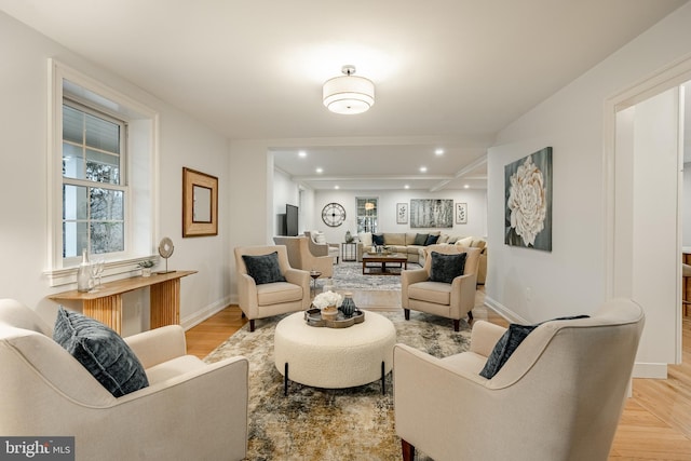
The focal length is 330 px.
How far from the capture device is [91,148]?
9.08 feet

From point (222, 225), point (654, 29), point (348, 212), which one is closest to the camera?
point (654, 29)

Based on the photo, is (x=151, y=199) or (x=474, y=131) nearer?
(x=151, y=199)

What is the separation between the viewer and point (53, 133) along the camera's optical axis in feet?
7.17

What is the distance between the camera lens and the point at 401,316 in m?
4.09

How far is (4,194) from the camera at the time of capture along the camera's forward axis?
194 centimetres

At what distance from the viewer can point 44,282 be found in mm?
2158

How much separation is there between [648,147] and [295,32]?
9.06ft

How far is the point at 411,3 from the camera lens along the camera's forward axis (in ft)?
5.90

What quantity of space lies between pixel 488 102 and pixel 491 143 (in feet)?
4.44

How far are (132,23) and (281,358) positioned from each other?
233cm

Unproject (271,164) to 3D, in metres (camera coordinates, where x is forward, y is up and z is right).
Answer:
(4.98, 1.01, -1.13)

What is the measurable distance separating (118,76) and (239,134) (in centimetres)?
183

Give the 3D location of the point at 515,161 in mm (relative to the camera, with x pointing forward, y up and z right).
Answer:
(3828, 812, 1998)

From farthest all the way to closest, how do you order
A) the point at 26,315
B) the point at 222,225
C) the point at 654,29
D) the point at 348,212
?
the point at 348,212 → the point at 222,225 → the point at 654,29 → the point at 26,315

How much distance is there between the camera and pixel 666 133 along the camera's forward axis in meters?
2.50

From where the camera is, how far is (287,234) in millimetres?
7707

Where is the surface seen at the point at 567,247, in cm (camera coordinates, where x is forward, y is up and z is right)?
(288, -15, 196)

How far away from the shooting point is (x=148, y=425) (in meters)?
1.14

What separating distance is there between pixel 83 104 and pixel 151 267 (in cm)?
147

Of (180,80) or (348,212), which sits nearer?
(180,80)

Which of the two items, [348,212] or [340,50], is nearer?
[340,50]

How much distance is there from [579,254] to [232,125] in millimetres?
3972
